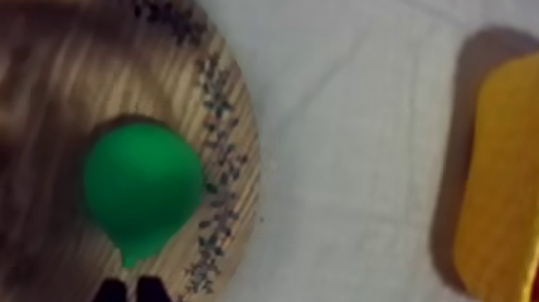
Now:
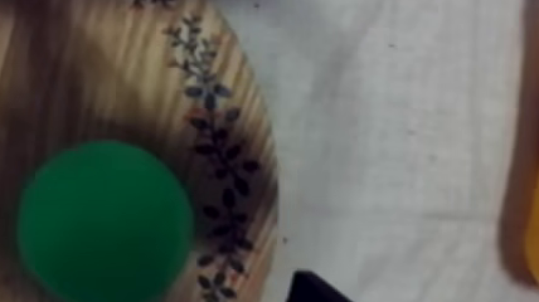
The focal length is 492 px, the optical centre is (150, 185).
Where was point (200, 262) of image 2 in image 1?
[200, 225]
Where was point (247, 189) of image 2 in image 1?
[238, 175]
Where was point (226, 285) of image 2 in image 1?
[217, 244]
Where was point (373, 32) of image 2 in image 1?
[335, 78]
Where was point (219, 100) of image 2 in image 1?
[225, 112]
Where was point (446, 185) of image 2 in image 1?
[385, 196]
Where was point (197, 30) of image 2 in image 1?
[215, 64]
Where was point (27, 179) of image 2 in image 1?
[83, 152]
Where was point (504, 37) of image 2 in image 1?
[436, 90]
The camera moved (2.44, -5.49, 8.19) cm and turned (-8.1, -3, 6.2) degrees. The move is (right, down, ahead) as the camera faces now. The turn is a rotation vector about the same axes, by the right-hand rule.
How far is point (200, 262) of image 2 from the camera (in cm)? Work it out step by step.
Match in image 1: (200, 225)
Lens distortion: small
With the camera's turn undone = (200, 225) rotated by (8.1, 3, -6.2) degrees = (226, 148)
Parallax in y = 148 - 262 = -114 px
Pixels from centre = 148 - 185 = -37 px
Depth = (focal length * move down - pixels from centre * move ahead) / parallax = (492 * (-5.49) - (-37) * 8.19) / (-114) = (-2701.08 - (-303.03)) / (-114) = -2398.05 / (-114) = 21.0 cm
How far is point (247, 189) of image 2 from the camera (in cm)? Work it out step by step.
Match in image 1: (238, 175)
Lens distortion: small
With the camera's turn undone = (238, 175) rotated by (8.1, 3, -6.2) degrees = (261, 93)
Parallax in y = 93 - 189 = -96 px
Pixels from centre = 93 - 185 = -92 px
Depth = (focal length * move down - pixels from centre * move ahead) / parallax = (492 * (-5.49) - (-92) * 8.19) / (-96) = (-2701.08 - (-753.48)) / (-96) = -1947.6 / (-96) = 20.3 cm
